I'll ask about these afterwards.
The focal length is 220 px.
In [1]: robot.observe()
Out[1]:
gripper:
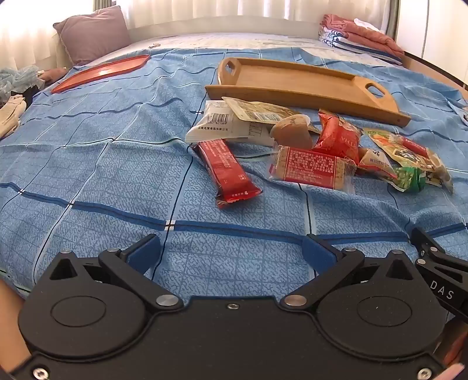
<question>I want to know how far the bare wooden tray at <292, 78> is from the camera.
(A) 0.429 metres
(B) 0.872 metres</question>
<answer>(A)</answer>
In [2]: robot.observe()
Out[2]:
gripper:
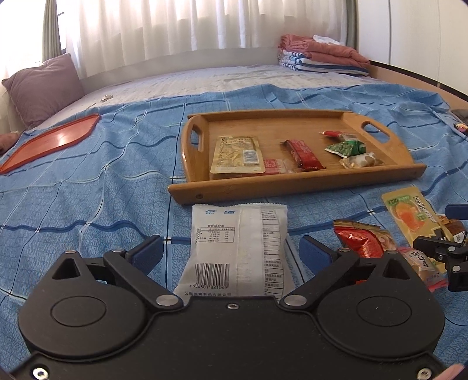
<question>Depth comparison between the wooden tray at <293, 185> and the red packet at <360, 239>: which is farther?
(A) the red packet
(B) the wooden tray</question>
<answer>(B)</answer>
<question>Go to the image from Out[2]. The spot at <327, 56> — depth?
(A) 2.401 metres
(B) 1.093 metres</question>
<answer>(B)</answer>
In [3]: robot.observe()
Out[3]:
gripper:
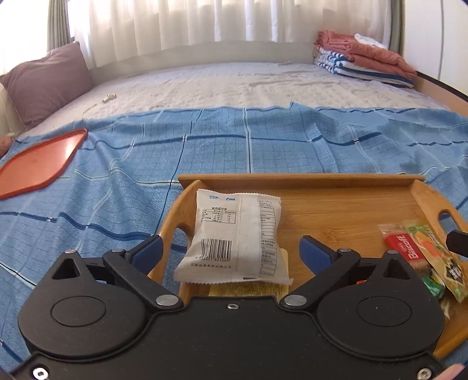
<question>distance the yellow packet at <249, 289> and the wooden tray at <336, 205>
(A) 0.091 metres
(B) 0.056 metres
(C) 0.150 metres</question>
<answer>(C)</answer>
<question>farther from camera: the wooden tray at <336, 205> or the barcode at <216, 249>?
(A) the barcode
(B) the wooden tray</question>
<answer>(B)</answer>
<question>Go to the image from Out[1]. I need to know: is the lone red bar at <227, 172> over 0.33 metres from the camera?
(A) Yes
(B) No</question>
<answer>(B)</answer>
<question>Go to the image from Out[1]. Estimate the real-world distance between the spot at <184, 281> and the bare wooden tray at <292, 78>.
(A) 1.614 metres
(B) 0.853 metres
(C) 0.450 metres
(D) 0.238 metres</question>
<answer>(C)</answer>
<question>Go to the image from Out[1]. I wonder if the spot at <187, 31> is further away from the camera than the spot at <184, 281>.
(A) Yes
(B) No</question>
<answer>(A)</answer>
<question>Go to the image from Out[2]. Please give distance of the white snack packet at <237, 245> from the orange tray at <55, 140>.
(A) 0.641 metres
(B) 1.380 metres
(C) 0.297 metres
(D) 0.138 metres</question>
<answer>(A)</answer>
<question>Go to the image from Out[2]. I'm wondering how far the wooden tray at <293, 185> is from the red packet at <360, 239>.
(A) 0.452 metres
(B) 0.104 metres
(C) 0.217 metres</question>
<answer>(B)</answer>
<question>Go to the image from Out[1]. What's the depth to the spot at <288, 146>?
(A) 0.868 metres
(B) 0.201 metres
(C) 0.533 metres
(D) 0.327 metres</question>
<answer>(B)</answer>
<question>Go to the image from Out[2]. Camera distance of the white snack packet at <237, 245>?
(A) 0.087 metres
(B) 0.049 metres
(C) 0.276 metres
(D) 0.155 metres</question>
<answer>(D)</answer>
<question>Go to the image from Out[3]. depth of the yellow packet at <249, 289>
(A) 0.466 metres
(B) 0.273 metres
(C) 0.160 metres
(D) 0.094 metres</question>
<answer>(C)</answer>
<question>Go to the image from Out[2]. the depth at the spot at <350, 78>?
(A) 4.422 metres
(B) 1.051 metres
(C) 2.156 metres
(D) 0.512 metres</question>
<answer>(B)</answer>
